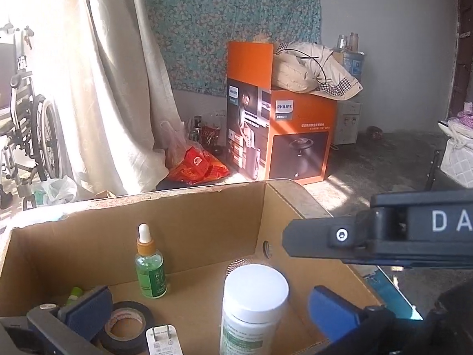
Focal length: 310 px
With columns numbered from the right edge, is the column shift that would bring the white charger plug to the centre negative or positive?
negative
Which of the green dropper bottle located at (151, 266) or the white-capped pill bottle located at (255, 323) survives longer if the picture is cropped upward from its bottom?
the green dropper bottle
If the image were flipped only top to bottom, which side of the white charger plug would the white-capped pill bottle located at (255, 323) be on, left or right?
right
Nudge the white-capped pill bottle located at (255, 323) a little rightward in the picture: are the green dropper bottle located at (151, 266) and the white-capped pill bottle located at (255, 323) then closer together or further apart?
further apart
If this photo were cropped to just its right half, would most of the green dropper bottle located at (151, 266) survive the crop?
no
